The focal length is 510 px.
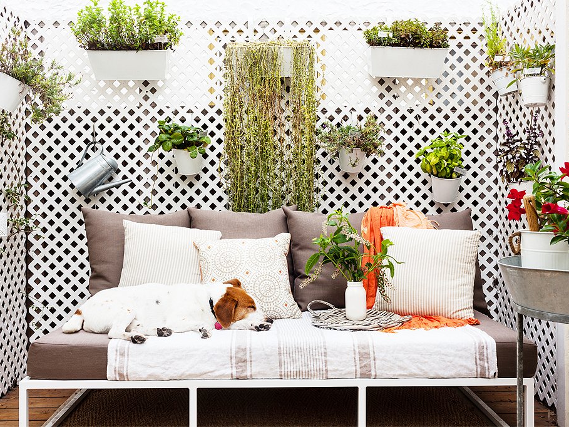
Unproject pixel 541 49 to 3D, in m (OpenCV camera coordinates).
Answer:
(1.39, -0.89, 2.79)

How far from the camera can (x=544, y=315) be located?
60.2 inches

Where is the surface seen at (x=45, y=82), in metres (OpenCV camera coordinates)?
(-1.40, -0.77, 3.00)

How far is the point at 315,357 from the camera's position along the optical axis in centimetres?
224

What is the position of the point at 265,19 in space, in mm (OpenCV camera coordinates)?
(-127, -1270, 3355)

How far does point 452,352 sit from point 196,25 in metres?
2.51

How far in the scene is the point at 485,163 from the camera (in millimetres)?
3403

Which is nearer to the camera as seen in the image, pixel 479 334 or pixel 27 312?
pixel 479 334

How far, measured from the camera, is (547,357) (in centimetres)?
282

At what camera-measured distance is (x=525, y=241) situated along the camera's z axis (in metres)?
1.67

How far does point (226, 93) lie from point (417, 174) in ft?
4.45

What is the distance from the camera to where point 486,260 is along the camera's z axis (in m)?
3.37

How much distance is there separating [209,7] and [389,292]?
227cm

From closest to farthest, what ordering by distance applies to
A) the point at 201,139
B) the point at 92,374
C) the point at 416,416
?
the point at 92,374 < the point at 416,416 < the point at 201,139

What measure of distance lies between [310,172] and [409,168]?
69 centimetres

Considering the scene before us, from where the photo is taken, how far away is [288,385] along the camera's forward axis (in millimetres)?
2225

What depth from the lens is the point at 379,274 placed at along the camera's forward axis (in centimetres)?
263

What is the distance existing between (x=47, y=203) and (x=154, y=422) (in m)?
1.59

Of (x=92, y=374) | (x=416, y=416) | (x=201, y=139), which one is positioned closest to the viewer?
(x=92, y=374)

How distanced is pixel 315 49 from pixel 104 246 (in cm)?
179

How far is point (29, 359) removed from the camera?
2235mm

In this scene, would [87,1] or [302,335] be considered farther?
[87,1]

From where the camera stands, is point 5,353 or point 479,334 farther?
point 5,353
